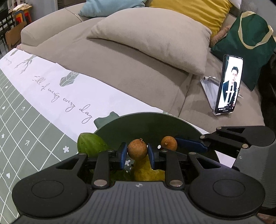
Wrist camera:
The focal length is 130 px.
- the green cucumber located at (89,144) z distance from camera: 0.119 metres.
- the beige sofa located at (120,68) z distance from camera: 0.338 metres.
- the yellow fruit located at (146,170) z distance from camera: 0.154 metres.
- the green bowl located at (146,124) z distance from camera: 0.189 metres.
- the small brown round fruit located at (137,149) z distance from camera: 0.143 metres.
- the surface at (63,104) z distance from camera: 0.256 metres.
